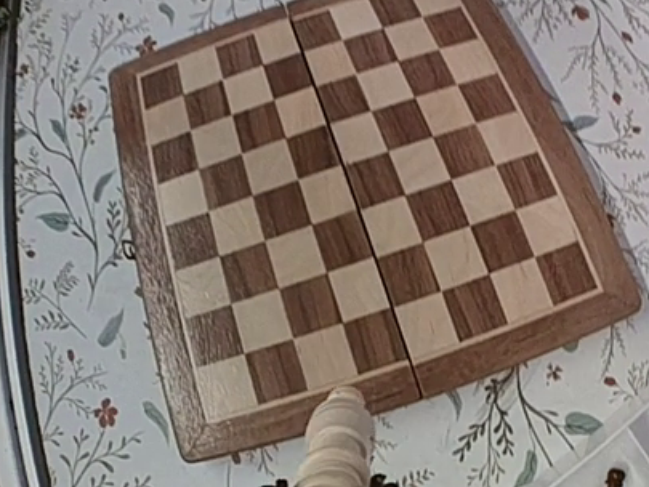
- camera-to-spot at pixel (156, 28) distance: 417 millimetres
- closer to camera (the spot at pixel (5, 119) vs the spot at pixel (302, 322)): The spot at pixel (302, 322)
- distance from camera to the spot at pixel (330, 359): 300 millimetres
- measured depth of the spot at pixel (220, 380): 305 millimetres
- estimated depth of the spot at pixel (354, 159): 331 millimetres
